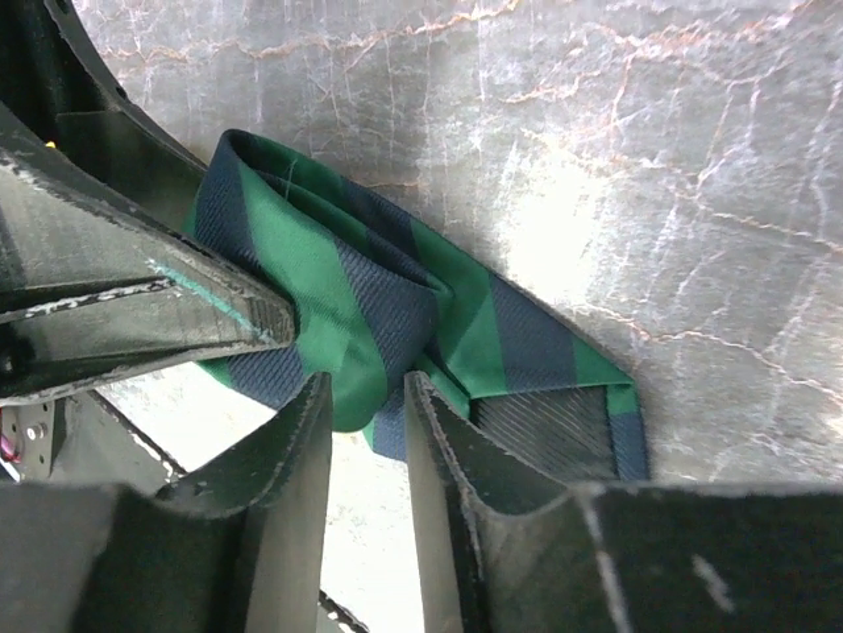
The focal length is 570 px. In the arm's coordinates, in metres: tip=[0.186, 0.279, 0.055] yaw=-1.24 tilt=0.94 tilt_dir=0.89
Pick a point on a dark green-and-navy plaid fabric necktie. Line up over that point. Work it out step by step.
Dark green-and-navy plaid fabric necktie: pixel (406, 309)
Going straight down, the gripper lands at: (395, 373)
Error right in the image: about 0.002 m
Error up in the image: about 0.018 m
Image right, in the arm's axes = (cos(yaw), sin(yaw)) = (cos(-1.24), sin(-1.24)) = (0.325, -0.946)
Image up, in the arm's axes = (-sin(yaw), cos(yaw)) = (0.946, 0.325)
Move = error right * image right + error up * image up = 0.002 * (0.325, -0.946) + 0.018 * (0.946, 0.325) = (0.018, 0.004) m
Goal = tip + move = (0.186, 0.279) + (0.018, 0.004) = (0.204, 0.283) m
Length of the move = sqrt(0.018^2 + 0.004^2) = 0.018 m
Lined up to begin with (within 0.02 m)? 0.018 < 0.02, so yes
